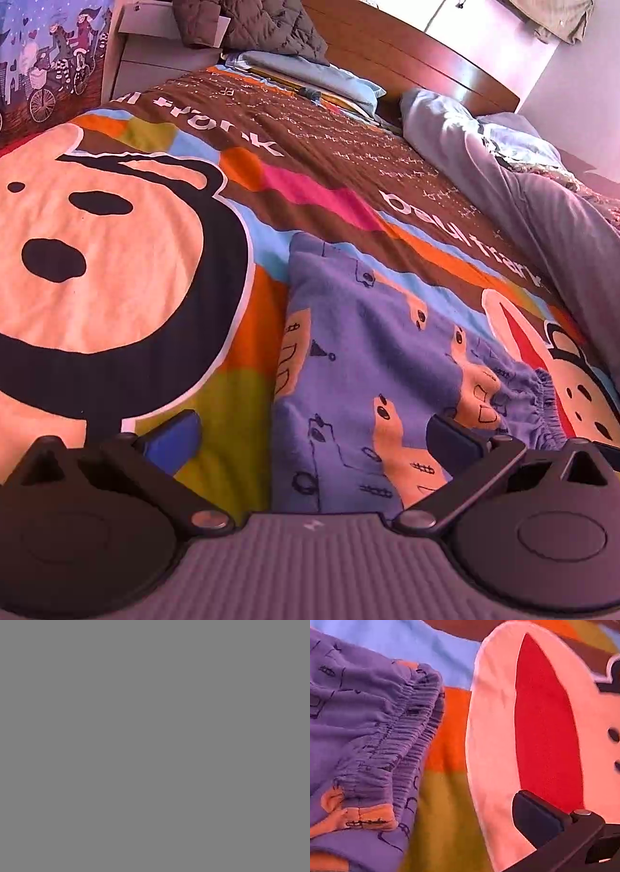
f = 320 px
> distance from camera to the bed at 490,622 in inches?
13.8
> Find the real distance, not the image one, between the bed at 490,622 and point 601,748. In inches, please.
7.4
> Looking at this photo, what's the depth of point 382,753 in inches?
6.8
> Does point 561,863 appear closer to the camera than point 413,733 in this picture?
Yes.
